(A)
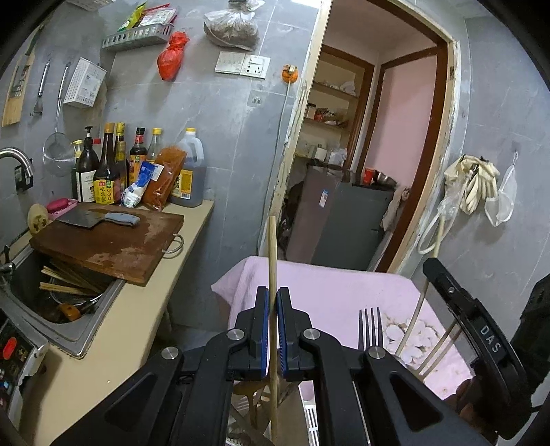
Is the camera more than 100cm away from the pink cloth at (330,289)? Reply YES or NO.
NO.
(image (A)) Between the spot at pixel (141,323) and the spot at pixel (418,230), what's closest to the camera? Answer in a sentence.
That's the spot at pixel (141,323).
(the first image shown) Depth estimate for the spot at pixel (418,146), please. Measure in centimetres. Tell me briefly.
About 102.9cm from the camera.
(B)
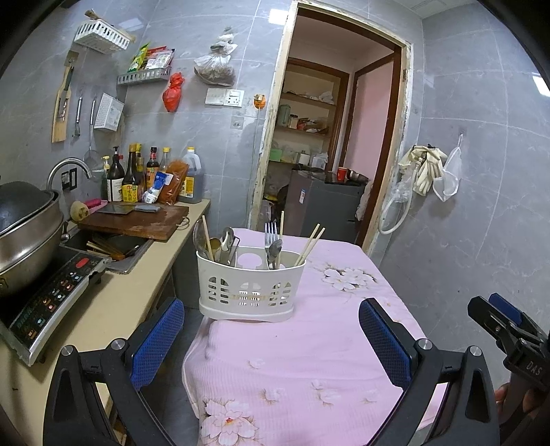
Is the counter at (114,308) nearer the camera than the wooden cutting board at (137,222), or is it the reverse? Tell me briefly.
The counter.
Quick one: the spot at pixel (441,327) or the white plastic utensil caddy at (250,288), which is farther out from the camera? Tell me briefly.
Probably the spot at pixel (441,327).
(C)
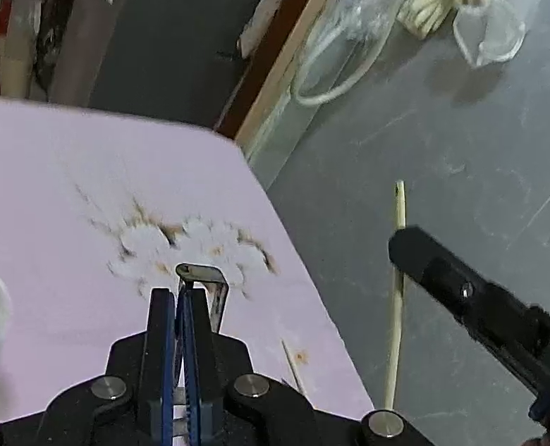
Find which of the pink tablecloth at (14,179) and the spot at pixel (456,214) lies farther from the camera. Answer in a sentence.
The spot at pixel (456,214) lies farther out.
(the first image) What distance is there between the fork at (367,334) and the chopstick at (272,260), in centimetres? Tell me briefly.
Estimated: 32.2cm.
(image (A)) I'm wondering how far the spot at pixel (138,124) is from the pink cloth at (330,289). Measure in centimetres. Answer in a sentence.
I get 80.6cm.
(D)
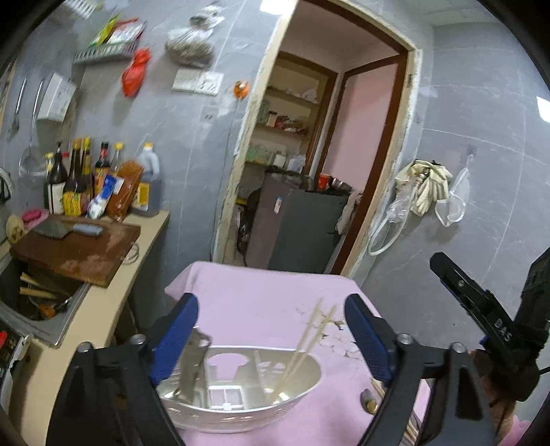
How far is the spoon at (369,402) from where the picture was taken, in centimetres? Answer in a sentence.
That's 25.5cm.
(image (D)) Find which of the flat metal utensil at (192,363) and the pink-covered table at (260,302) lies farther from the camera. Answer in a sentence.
The pink-covered table is farther.
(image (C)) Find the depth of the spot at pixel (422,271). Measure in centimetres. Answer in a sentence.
It's 16.6cm away.
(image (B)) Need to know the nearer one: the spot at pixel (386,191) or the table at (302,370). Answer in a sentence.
I'd say the table at (302,370).
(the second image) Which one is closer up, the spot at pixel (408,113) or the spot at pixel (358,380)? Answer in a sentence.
The spot at pixel (358,380) is the nearer one.
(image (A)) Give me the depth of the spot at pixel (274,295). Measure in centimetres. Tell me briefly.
12.4cm.
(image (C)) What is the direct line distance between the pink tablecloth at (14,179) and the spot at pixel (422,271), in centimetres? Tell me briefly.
Roughly 37.2cm.
